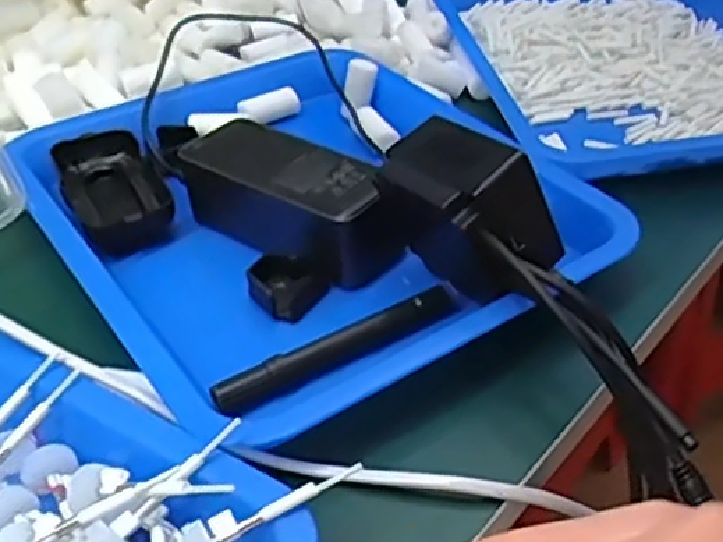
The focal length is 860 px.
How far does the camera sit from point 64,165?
22.64 inches

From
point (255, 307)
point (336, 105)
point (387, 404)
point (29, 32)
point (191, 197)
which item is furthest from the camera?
point (29, 32)

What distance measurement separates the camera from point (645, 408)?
1.098 feet

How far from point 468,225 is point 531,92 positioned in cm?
27.0

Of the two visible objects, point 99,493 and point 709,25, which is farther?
point 709,25

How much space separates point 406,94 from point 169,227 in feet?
0.631

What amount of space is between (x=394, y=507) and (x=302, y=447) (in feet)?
0.193

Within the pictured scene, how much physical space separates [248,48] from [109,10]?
5.29 inches

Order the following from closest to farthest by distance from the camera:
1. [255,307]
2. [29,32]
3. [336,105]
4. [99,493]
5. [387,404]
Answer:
[99,493], [387,404], [255,307], [336,105], [29,32]

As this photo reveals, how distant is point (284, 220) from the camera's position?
1.683 feet

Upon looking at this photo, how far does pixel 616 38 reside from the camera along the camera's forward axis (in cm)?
68.1

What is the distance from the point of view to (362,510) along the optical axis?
36.9 cm

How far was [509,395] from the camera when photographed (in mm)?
417

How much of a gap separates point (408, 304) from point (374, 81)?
0.767 ft

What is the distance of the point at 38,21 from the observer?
0.712 metres

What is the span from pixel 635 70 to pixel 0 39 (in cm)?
48.6

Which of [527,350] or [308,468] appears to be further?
[527,350]

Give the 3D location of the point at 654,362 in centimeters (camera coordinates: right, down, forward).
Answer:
(45.4, 14.4, 129.2)

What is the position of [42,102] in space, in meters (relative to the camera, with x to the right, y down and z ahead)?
(-0.220, -0.118, 0.630)

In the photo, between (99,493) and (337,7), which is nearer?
(99,493)

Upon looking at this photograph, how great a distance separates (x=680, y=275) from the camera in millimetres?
637

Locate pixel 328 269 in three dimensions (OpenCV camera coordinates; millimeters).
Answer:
(-18, -1, 477)

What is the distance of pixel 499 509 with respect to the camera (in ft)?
1.177
